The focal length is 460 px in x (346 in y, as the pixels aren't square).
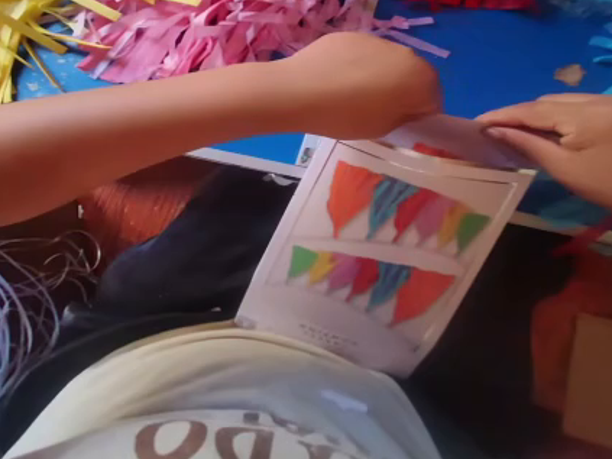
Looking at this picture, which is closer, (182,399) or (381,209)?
(381,209)

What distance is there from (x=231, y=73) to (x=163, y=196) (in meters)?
0.726

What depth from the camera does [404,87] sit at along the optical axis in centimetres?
22.5

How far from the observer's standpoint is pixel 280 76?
20.9 centimetres

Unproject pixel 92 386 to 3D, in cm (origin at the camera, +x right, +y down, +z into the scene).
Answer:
(-16.6, 15.3, 41.0)

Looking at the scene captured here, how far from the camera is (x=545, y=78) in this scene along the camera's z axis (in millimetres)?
355

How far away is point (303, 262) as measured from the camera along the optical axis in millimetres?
371

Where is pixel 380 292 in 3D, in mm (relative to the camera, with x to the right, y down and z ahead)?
(52, 55, 373)

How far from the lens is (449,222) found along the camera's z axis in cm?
32.4

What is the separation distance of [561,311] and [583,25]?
0.454 m

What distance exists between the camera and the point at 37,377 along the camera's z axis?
1.420 feet

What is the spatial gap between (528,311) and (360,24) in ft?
1.242

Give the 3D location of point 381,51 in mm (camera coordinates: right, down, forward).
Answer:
(43, -125, 228)

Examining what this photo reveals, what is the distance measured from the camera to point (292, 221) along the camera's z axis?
1.163ft

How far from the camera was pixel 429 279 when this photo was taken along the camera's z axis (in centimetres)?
36.0

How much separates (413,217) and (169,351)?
24.2 centimetres

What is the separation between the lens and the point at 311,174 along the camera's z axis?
32.4 cm

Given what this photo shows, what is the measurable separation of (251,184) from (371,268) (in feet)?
0.484

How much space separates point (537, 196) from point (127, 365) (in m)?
0.353
